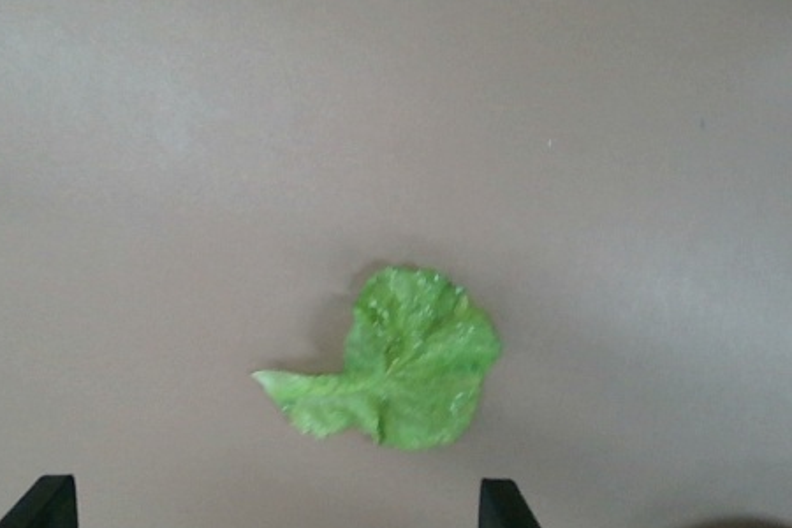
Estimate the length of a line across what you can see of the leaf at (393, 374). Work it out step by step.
True size ≈ 14.4 cm
Edges: (319, 435), (476, 307)
Size in pixels = √((476 - 319)² + (435 - 307)²) = 203 px
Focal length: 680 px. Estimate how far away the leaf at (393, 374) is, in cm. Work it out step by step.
Depth = focal length × true size / size in pixels = 680 × 14.4 / 203 = 48.2 cm
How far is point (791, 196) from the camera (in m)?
0.473
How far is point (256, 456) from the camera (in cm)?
49.5
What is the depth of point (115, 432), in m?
0.494
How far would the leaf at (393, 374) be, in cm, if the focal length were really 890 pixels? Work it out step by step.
Depth = focal length × true size / size in pixels = 890 × 14.4 / 203 = 63.1 cm
